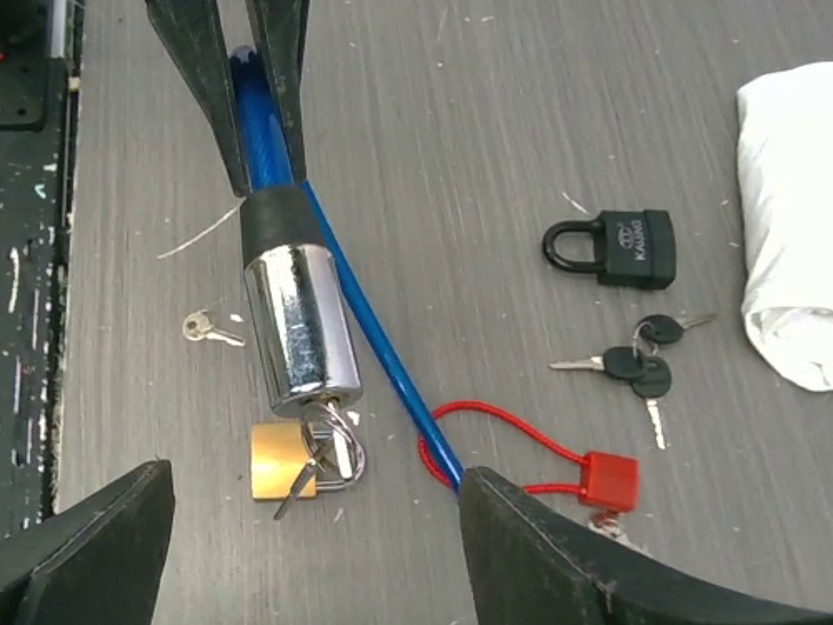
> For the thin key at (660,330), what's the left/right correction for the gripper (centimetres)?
23.6 centimetres right
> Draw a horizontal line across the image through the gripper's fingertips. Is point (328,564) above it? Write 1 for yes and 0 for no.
0
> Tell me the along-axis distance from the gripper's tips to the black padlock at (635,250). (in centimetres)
about 28.9 centimetres
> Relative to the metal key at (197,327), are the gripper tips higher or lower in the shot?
lower
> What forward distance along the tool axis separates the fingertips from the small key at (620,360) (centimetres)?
about 22.3 centimetres
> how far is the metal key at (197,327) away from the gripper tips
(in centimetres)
about 31.7 centimetres
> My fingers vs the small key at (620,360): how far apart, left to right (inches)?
8.0 inches right
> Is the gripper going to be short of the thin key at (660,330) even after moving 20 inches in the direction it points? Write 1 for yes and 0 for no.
0
